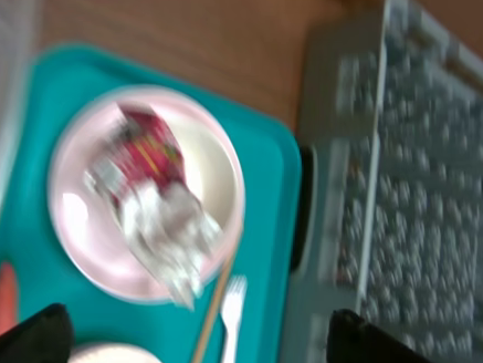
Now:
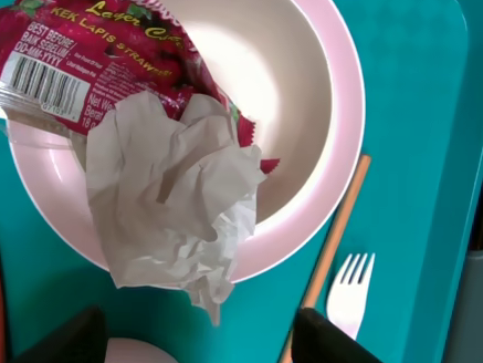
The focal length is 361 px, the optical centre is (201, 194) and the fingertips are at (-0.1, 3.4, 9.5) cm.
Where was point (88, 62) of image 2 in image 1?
[130, 164]
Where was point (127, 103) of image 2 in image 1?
[142, 186]
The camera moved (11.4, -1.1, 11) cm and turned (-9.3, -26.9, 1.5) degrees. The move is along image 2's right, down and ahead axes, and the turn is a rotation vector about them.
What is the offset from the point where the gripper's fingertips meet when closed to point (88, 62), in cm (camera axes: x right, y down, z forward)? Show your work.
Same point in image 1: (130, 164)
Lens distortion: small
Corrected for the turn = (130, 164) rotated by (9.3, 26.9, -1.5) degrees = (302, 101)
Shift in x = 302 - 88 = 214 px
Pixels from centre = 302 - 201 = 101 px
Depth = (focal length * move right - pixels from centre * move ahead) / shift = (361 * 11.4 - 101 * 11) / 214 = (4115.4 - 1111) / 214 = 3004.4 / 214 = 14.0 cm
Right of the camera = (x - centre x) * depth / focal length = (88 - 201) * 14.0 / 361 = -4.4 cm
Down from the camera = (y - centre y) * depth / focal length = (62 - 194) * 14.0 / 361 = -5.1 cm
Offset = (right, down, depth) - fingertips = (-4.4, -5.1, 14.0) - (-0.1, 3.4, 9.5) = (-4.3, -8.5, 4.5) cm
Between the fingers? no
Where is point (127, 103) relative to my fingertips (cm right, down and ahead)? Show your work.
Same point in image 1: (142, 186)
Lens distortion: small
Corrected for the turn = (142, 186) rotated by (9.3, 26.9, -1.5) degrees = (315, 123)
Shift in x = 315 - 127 = 188 px
Pixels from centre = 315 - 201 = 114 px
Depth = (focal length * move right - pixels from centre * move ahead) / shift = (361 * 11.4 - 114 * 11) / 188 = (4115.4 - 1254) / 188 = 2861.4 / 188 = 15.2 cm
Right of the camera = (x - centre x) * depth / focal length = (127 - 201) * 15.2 / 361 = -3.1 cm
Down from the camera = (y - centre y) * depth / focal length = (103 - 194) * 15.2 / 361 = -3.8 cm
Offset = (right, down, depth) - fingertips = (-3.1, -3.8, 15.2) - (-0.1, 3.4, 9.5) = (-3.0, -7.2, 5.7) cm
Between the fingers? no
